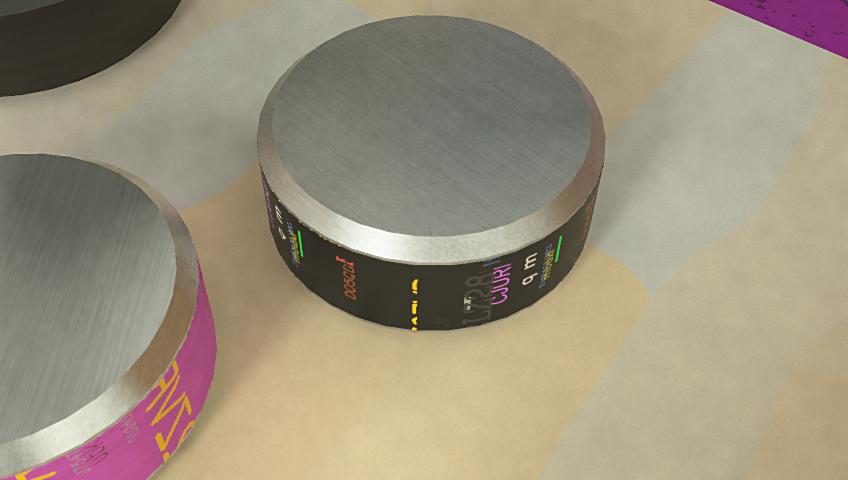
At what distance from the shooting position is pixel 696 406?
232 mm

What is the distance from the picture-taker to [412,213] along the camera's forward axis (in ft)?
0.73

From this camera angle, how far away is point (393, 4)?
0.33 metres

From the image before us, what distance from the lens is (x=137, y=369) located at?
0.20 m

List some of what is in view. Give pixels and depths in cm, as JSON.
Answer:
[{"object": "can", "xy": [430, 172], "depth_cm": 23.0}]

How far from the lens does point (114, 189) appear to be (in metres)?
0.23

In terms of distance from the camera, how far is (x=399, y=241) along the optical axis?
21.8 centimetres

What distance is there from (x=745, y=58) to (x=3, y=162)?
21.6 cm

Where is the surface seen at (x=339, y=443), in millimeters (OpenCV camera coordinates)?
(-19, 46, 224)

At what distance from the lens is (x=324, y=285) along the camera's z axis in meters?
0.24

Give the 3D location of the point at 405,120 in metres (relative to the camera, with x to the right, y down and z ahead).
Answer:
(-0.004, -0.029, 0.241)

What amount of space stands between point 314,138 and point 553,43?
0.358 feet

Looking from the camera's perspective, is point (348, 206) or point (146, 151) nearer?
point (348, 206)

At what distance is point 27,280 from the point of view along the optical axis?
0.21 metres

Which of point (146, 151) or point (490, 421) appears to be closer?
point (490, 421)

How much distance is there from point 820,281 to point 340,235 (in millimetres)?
125

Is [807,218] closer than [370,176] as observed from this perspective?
No

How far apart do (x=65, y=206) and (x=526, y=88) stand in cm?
11.2
